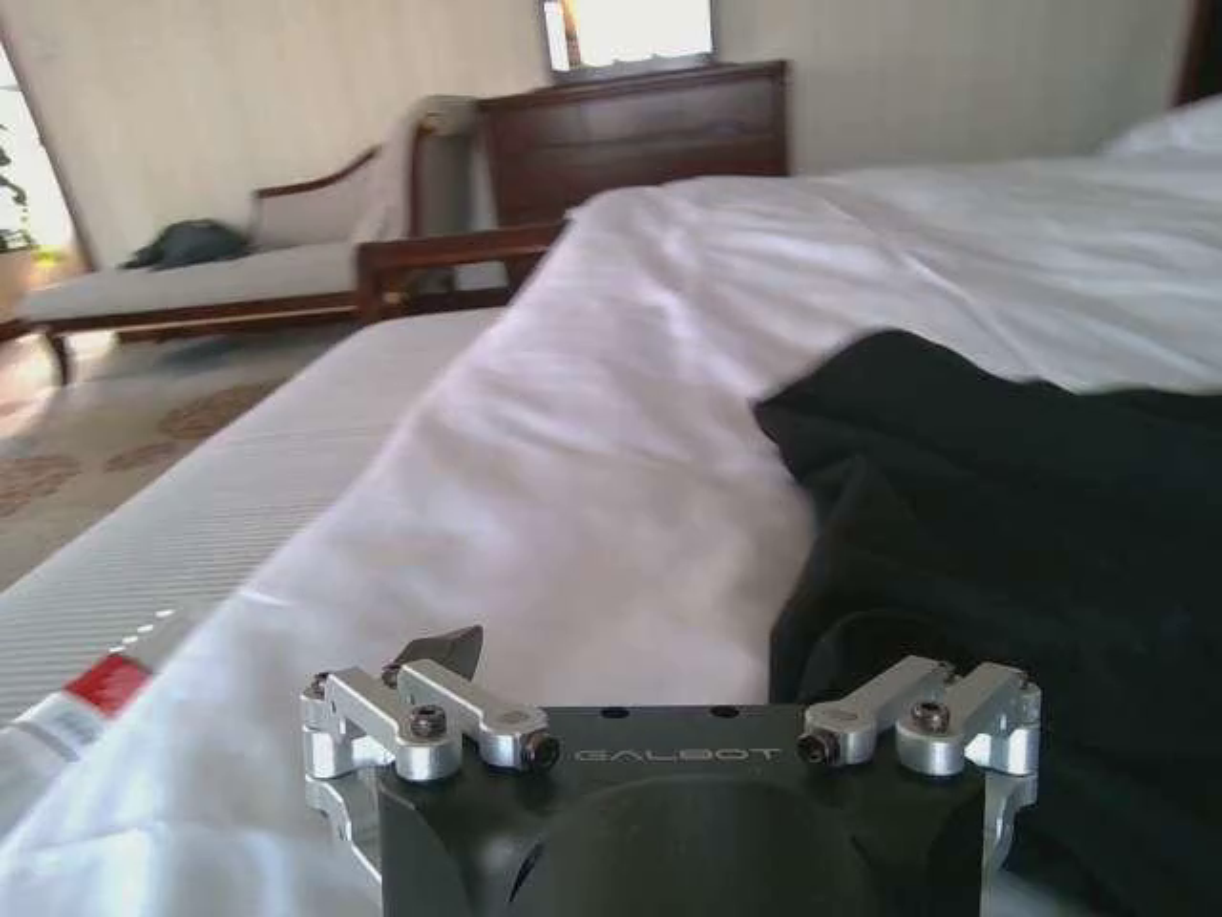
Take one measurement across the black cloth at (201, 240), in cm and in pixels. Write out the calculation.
Real size ≈ 45.7 cm
Edges: (137, 251), (241, 234)
Size in the image = √((241 − 137)² + (251 − 234)²) = 105 px
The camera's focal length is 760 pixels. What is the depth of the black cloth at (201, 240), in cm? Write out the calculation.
Distance from the camera = focal length × real size / size in the image = 760 × 45.7 / 105 = 330.8 cm
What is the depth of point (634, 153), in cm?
284.8
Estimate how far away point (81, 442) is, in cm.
246.2
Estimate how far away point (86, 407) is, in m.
2.83
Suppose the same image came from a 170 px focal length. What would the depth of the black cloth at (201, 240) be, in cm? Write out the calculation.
Distance from the camera = focal length × real size / size in the image = 170 × 45.7 / 105 = 74.0 cm
